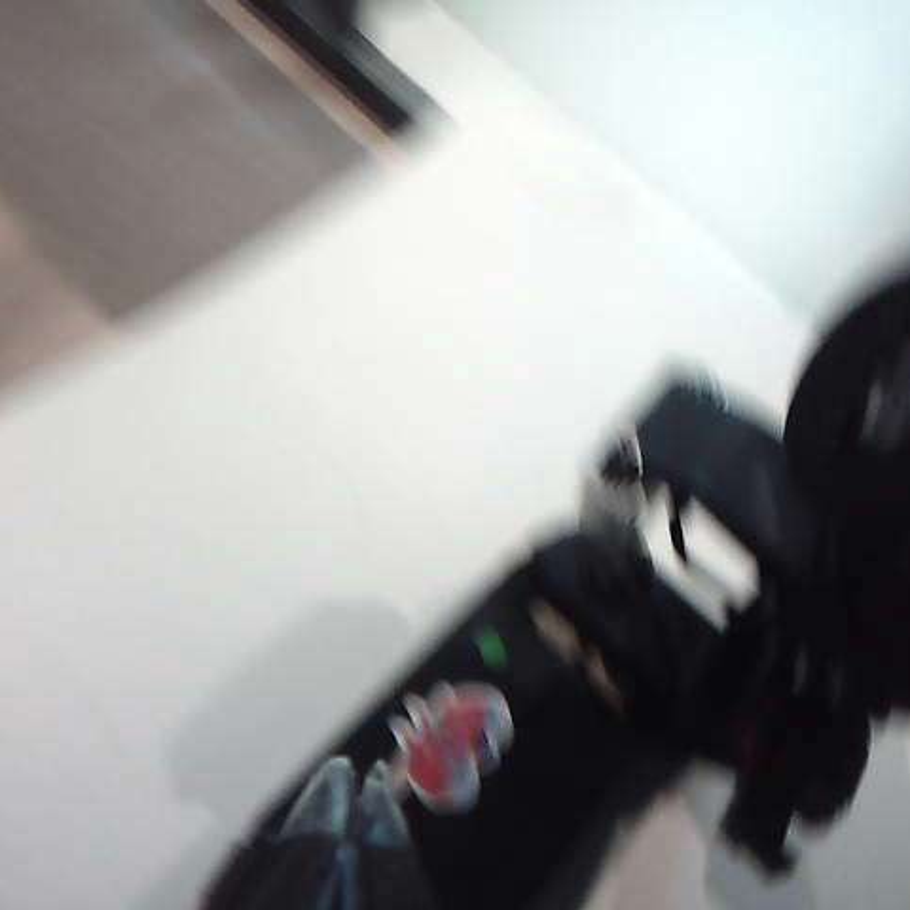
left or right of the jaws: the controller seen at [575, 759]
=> right
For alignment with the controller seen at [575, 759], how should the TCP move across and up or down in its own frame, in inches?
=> 2.3 in to the right and 6.7 in down
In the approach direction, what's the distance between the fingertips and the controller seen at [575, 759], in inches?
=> 6.3 in
